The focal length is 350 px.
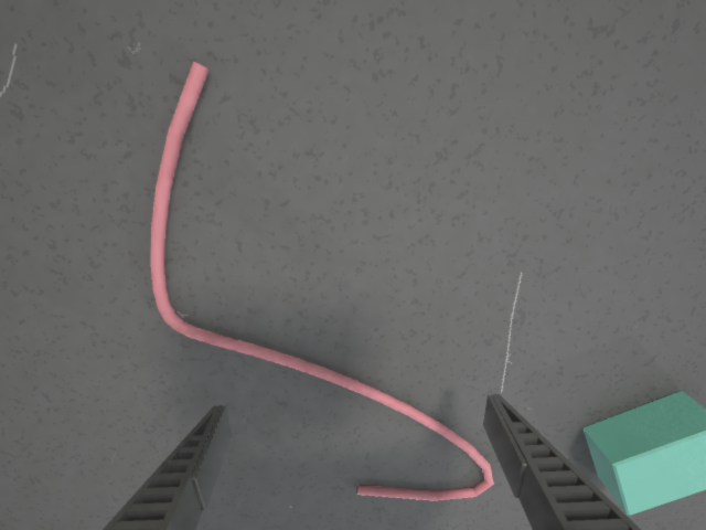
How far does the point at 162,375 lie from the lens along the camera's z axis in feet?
0.397

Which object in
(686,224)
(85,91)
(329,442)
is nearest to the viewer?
(85,91)

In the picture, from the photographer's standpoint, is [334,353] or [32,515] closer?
[334,353]

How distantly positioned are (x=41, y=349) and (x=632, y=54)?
0.639 feet

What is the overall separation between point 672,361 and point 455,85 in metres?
0.130

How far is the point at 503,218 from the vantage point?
105mm

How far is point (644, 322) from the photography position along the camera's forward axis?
12.3 centimetres

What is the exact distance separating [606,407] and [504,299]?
6.9 centimetres

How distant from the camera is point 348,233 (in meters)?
0.105

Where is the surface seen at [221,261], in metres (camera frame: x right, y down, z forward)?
(-0.040, -0.001, 0.106)

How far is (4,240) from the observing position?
10.0cm

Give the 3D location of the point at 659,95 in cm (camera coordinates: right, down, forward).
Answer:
(8.3, -4.6, 9.4)

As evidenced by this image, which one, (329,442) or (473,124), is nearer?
(473,124)

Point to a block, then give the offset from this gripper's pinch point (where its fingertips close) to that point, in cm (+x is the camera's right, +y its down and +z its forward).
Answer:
(651, 452), offset (10.4, 2.1, 1.8)

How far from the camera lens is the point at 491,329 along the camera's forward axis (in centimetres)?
12.0

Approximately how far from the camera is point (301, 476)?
5.63 inches

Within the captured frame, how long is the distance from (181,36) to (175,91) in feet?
0.040

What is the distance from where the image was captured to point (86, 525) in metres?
0.148
